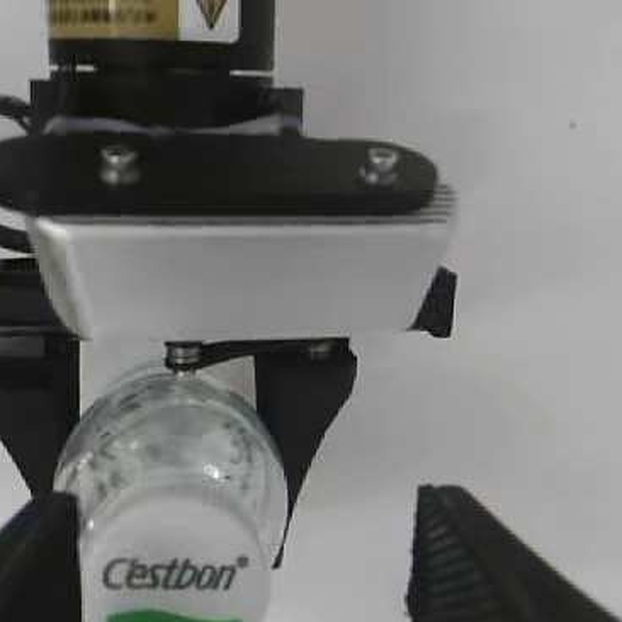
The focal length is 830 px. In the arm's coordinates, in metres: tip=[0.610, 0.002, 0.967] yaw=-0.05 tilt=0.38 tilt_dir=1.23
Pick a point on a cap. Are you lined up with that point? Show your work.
Cap: at (174, 604)
Spot straight below the gripper: (239, 525)
Gap right in the image ≈ -0.010 m
Gap up in the image ≈ -0.013 m
Image right, in the arm's axes = (cos(yaw), sin(yaw)) = (cos(-0.05), sin(-0.05)) = (0.999, -0.050)
Image up, in the arm's axes = (-sin(yaw), cos(yaw)) = (0.050, 0.999)
Move = gap right × image right + gap up × image up = -0.010 × (0.999, -0.050) + (-0.013) × (0.050, 0.999) = (-0.011, -0.012) m
New position = tip + move = (0.610, 0.002) + (-0.011, -0.012) = (0.599, -0.010) m
Distance to move = √((-0.011)² + (-0.012)²) = 0.016 m
Lined up (within 0.02 m)? 0.016 < 0.02, so yes
